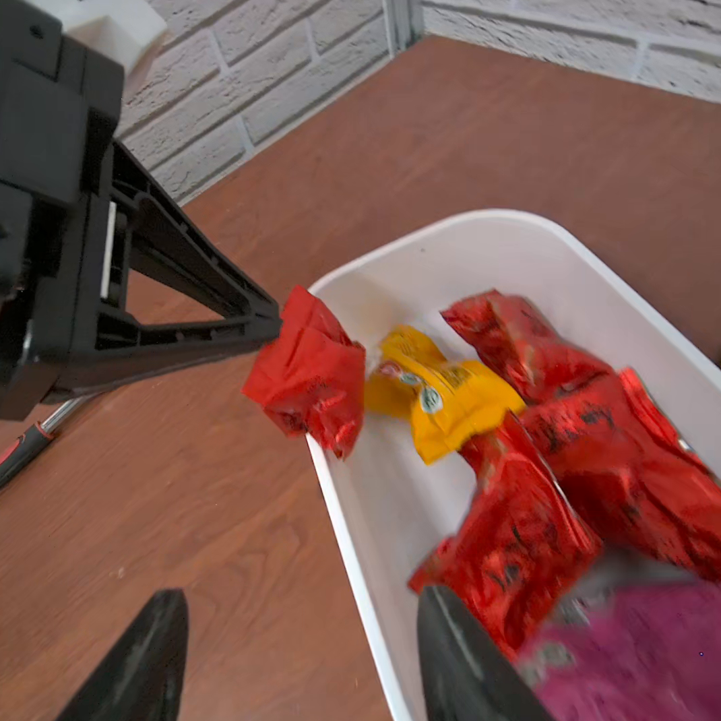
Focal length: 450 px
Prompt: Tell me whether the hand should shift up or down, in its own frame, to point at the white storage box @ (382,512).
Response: Down

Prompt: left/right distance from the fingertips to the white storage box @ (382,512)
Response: Right: 41 mm

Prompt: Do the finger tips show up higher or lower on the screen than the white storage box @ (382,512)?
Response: Lower

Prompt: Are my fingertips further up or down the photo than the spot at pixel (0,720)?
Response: Up

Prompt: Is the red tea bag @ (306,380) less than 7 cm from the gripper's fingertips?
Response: No

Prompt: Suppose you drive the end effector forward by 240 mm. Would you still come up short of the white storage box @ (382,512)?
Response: No

